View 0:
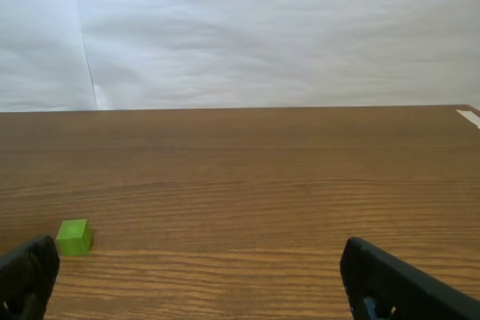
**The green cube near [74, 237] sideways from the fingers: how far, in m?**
0.128m to the left

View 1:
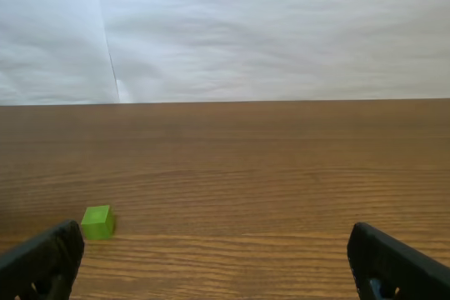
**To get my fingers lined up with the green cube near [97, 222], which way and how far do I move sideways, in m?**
0.128m to the left

